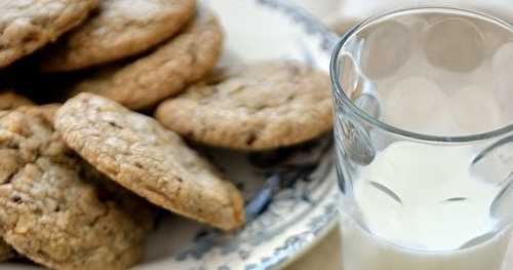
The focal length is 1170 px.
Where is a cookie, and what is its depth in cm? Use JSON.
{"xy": [148, 161], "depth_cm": 39.2}
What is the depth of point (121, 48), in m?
0.433
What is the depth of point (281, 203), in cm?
43.6
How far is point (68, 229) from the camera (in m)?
0.392
